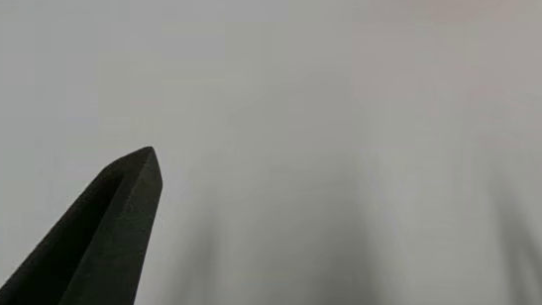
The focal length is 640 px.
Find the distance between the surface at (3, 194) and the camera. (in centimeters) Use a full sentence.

From the lens, the surface at (3, 194) is about 27.8 cm away.

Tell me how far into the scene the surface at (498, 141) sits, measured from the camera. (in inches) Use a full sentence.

The camera is separated from the surface at (498, 141) by 9.2 in.

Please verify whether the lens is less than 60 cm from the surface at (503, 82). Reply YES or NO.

YES.

